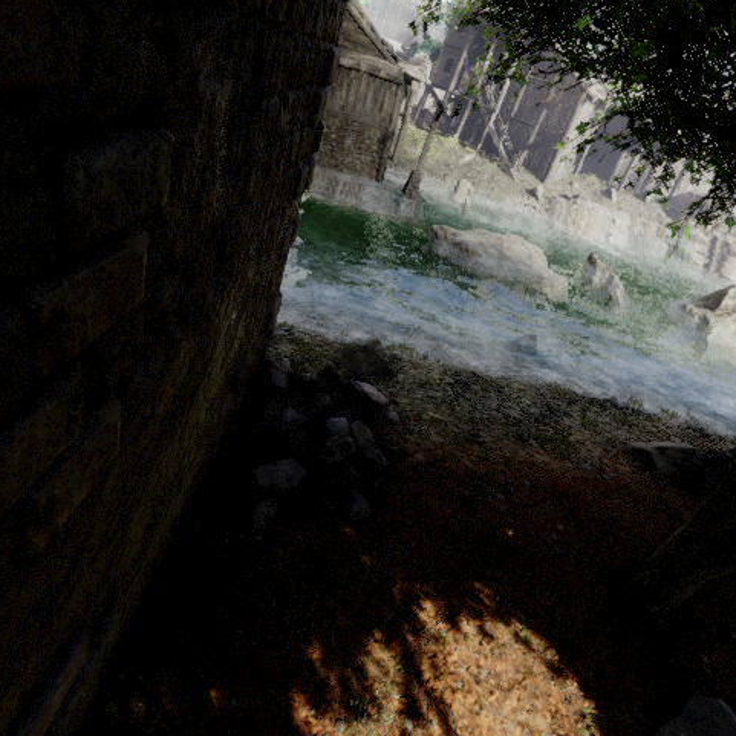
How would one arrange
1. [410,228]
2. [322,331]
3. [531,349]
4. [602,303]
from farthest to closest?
1. [410,228]
2. [602,303]
3. [531,349]
4. [322,331]

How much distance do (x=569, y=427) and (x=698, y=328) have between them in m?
15.0

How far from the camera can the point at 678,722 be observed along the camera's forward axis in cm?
499

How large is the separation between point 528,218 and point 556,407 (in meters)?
24.1

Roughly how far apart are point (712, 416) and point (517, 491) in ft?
34.4

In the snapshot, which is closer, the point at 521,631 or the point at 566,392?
the point at 521,631

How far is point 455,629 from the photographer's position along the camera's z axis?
17.7ft

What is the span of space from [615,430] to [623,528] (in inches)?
173

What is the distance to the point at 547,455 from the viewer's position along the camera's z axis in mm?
9106

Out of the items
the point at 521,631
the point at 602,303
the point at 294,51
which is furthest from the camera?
the point at 602,303

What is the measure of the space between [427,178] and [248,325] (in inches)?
1198

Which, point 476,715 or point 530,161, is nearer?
point 476,715

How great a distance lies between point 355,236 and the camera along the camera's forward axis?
22.8m

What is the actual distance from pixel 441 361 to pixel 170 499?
30.7 ft

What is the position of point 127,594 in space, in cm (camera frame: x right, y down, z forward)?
(-192, 179, 396)

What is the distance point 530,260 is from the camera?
72.6ft

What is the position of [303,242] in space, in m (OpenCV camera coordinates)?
(-2.72, -5.32, 20.33)

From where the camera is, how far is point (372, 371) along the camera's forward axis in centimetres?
1091

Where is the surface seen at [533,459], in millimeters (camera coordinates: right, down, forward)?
(2916, 1601, 8782)

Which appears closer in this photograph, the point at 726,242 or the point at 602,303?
the point at 602,303

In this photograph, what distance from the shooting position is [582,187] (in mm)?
37895

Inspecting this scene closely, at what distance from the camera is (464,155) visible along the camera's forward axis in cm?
3611

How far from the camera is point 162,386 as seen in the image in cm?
312
